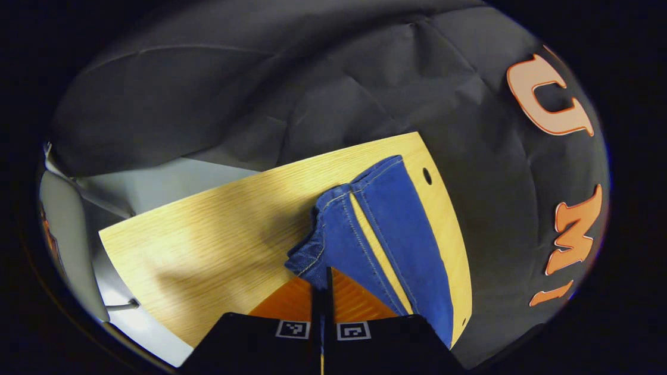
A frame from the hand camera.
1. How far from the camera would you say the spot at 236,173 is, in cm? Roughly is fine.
110cm
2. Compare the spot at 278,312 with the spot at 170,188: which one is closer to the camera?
the spot at 278,312
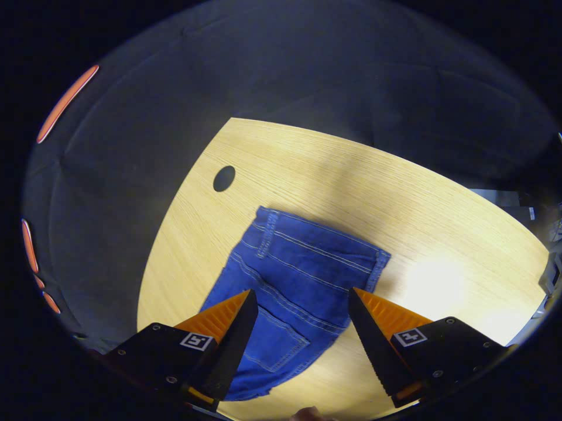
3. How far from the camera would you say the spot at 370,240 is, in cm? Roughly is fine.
17cm
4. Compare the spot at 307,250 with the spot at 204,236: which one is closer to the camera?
the spot at 307,250
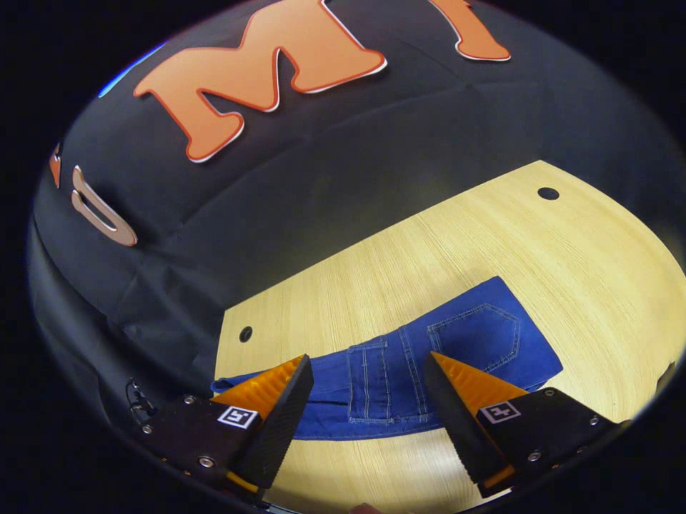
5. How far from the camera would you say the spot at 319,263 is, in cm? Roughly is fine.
56cm
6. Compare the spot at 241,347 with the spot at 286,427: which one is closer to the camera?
the spot at 286,427
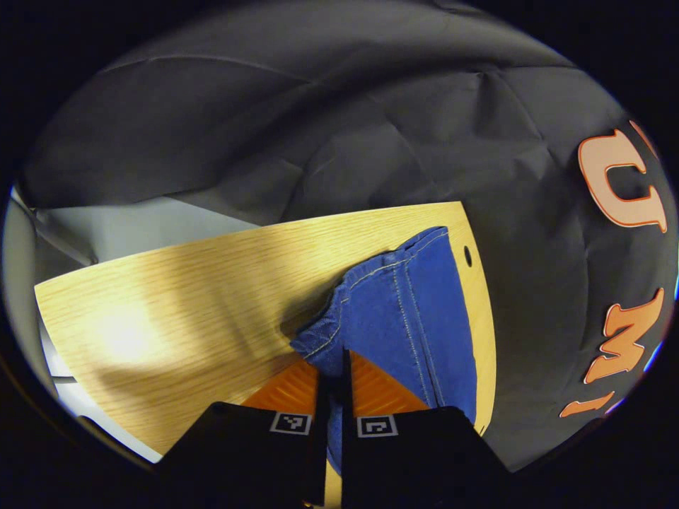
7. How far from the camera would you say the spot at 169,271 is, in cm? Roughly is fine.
11cm
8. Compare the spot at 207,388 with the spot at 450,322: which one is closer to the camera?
the spot at 207,388
